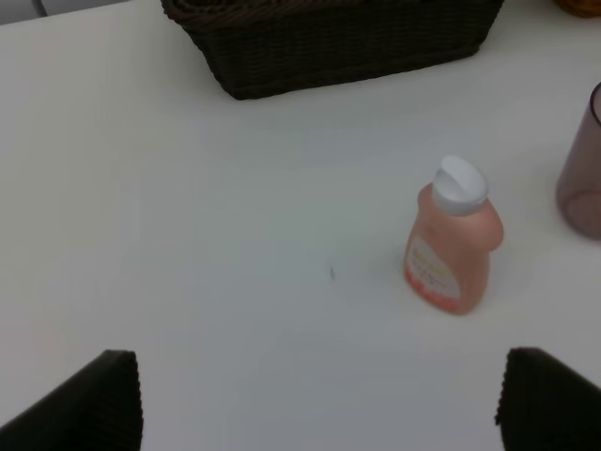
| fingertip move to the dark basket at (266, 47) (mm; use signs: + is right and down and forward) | [-32, -31, 360] |
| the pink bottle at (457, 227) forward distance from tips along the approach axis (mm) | 177 |
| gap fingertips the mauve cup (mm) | 306 |
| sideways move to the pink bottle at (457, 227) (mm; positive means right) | 78 |
